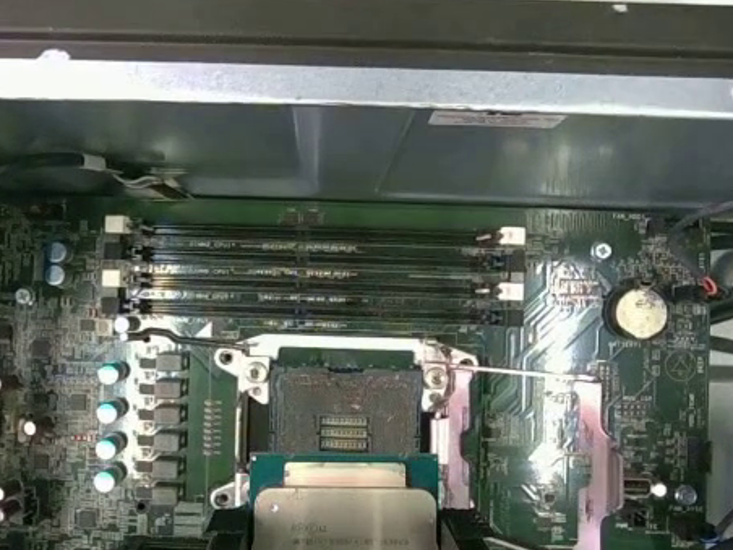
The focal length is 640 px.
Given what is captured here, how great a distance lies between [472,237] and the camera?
0.256 m

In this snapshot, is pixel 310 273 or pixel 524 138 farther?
pixel 310 273

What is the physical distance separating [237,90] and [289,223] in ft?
0.488

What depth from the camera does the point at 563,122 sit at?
0.152m

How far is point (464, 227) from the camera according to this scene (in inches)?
10.16

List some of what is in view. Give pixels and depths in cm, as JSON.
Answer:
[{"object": "green board", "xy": [25, 377], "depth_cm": 24.5}, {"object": "computer case wall", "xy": [308, 158], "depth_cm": 19.3}, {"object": "bare socket", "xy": [341, 409], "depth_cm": 25.0}]

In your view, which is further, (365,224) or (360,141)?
(365,224)

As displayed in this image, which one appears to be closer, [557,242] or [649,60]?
[649,60]

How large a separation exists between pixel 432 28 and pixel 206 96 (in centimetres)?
3.9

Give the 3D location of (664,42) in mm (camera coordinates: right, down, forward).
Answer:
(48, -38, 110)

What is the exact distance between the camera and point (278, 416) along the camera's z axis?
248 millimetres

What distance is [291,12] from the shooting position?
0.105m

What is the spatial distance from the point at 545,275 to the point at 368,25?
17.5cm

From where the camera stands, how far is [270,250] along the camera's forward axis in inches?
9.95

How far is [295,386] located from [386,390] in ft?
0.116

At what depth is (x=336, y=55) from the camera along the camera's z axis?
10.7 centimetres

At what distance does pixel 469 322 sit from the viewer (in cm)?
25.6

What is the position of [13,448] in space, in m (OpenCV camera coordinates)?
(-0.141, 0.070, 0.243)
